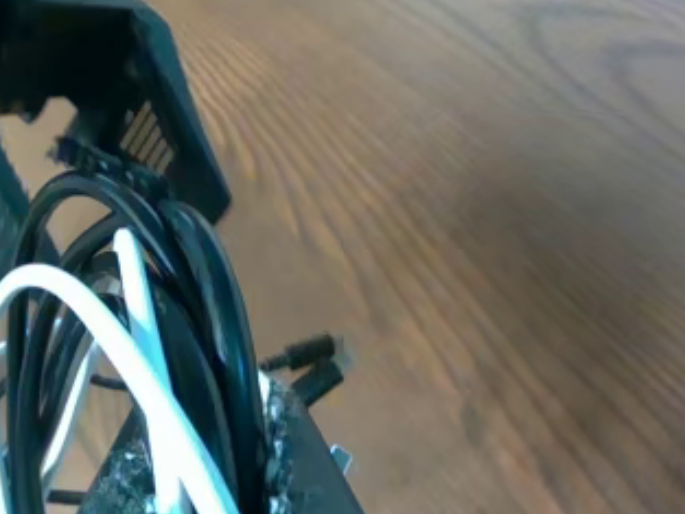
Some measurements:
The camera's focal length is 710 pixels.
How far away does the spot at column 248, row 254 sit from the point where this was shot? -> About 49.9 centimetres.
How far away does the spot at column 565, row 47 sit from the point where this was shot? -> About 54.4 centimetres.
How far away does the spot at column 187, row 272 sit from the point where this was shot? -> About 9.6 centimetres.
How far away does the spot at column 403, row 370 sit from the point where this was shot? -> About 40.9 centimetres.
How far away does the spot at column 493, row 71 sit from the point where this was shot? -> About 54.9 centimetres.
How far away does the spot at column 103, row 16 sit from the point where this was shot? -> About 22.9 centimetres.
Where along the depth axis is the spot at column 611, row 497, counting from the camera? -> About 34.3 centimetres.
